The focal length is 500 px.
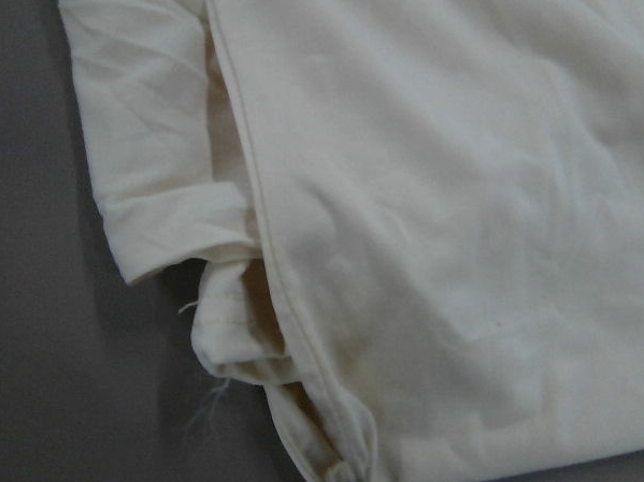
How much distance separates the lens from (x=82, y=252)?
0.520 feet

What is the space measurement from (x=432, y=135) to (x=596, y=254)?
0.075 metres

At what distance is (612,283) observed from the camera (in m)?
0.180

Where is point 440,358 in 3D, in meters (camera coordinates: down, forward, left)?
(0.036, 0.151, -0.036)

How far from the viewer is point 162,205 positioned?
143mm

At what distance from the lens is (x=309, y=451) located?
0.497 feet

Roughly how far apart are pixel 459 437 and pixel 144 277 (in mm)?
110

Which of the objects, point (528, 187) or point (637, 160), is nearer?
point (528, 187)

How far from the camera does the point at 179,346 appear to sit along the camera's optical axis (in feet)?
0.522

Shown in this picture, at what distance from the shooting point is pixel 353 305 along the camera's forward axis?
5.69 inches

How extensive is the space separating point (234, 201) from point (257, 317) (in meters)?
0.034

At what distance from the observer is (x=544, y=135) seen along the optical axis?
0.173 meters

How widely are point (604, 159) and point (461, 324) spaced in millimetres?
87

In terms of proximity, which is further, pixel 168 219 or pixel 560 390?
pixel 560 390

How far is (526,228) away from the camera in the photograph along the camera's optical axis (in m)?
0.163

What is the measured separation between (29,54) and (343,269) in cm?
12.6

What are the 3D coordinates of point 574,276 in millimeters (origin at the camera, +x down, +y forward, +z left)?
(12, 175, -89)

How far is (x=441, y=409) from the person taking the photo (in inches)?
6.17

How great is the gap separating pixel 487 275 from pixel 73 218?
13.3cm

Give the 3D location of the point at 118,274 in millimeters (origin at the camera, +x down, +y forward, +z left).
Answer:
(11, 159, 65)

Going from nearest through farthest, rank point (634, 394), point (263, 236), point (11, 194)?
point (263, 236)
point (11, 194)
point (634, 394)

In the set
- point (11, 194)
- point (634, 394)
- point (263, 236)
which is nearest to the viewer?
point (263, 236)
